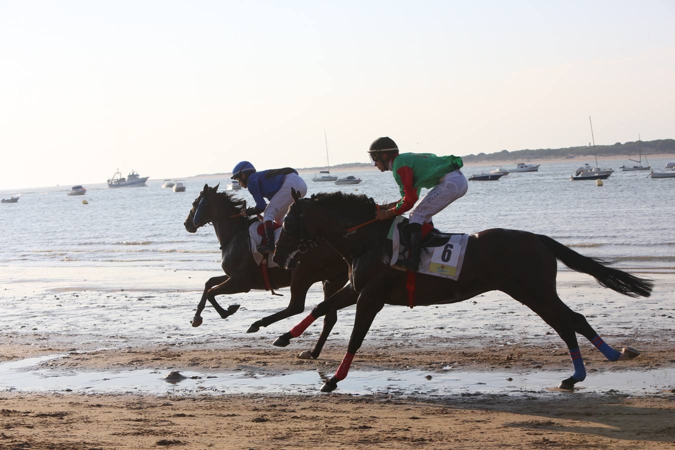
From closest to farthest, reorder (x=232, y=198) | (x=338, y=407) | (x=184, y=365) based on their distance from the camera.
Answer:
(x=338, y=407)
(x=184, y=365)
(x=232, y=198)

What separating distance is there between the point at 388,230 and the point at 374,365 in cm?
193

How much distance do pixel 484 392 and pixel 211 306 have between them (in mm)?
8456

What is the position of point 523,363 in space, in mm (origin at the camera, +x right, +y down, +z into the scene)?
(2195, 1640, 9422)

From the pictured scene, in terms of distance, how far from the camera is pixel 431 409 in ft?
25.0

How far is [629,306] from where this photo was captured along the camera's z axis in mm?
13242

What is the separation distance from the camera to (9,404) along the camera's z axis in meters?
8.08

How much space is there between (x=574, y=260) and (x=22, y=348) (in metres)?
7.77

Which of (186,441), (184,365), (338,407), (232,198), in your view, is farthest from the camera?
(232,198)

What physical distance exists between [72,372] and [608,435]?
6.48 metres

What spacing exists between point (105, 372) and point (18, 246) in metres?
32.3

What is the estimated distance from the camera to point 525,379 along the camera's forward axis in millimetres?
8703

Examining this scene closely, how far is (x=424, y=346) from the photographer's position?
10.7m

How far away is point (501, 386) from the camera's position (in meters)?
8.49

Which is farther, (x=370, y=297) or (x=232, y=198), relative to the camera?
(x=232, y=198)

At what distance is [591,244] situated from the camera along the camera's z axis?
27062mm

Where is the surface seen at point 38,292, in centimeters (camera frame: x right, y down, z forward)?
(-709, 159, 1889)

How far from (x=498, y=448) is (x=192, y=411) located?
309 cm

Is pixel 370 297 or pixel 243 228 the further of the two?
pixel 243 228

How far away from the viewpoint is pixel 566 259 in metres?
8.61

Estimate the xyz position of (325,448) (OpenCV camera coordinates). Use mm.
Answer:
(-93, 1758, 6277)

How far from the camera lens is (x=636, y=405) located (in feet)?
24.4

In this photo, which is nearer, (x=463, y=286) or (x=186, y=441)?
(x=186, y=441)
